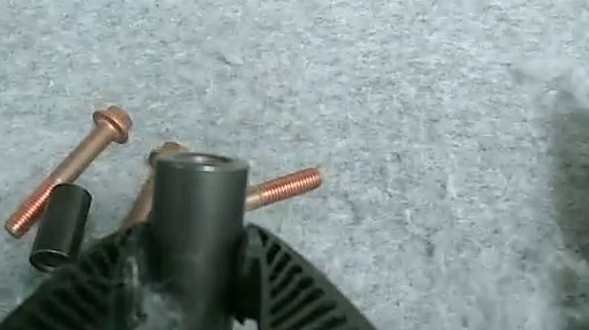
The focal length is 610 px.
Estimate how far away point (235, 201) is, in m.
0.124
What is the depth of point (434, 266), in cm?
23.8
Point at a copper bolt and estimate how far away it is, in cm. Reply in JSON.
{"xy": [111, 128], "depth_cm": 28.3}
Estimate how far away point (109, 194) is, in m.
0.270
